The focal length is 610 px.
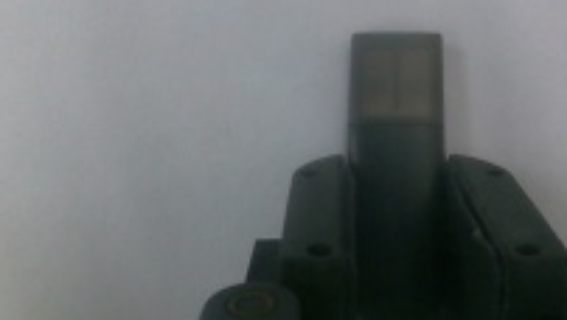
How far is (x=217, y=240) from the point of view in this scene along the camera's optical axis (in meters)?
0.11

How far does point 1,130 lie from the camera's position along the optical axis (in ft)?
0.40

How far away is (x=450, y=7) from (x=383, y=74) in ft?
0.10

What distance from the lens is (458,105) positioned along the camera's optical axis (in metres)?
0.11

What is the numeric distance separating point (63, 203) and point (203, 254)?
0.03 m

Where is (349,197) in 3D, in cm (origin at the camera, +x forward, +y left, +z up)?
(8.2, -0.9, -0.5)

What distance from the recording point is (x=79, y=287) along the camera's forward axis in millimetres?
118

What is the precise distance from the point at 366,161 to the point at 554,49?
46mm

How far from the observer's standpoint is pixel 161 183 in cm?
11.6

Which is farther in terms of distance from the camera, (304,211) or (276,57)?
(276,57)

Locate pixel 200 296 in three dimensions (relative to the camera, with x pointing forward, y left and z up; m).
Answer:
(0.114, 0.015, -0.025)

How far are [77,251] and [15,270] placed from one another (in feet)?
0.04

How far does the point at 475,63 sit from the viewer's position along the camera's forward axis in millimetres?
108

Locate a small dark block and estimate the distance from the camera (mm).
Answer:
[394,155], 88 mm

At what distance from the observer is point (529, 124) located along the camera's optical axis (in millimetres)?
106

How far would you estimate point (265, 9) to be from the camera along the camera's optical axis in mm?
114

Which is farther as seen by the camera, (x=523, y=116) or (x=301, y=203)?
(x=523, y=116)

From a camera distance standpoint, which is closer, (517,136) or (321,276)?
(321,276)
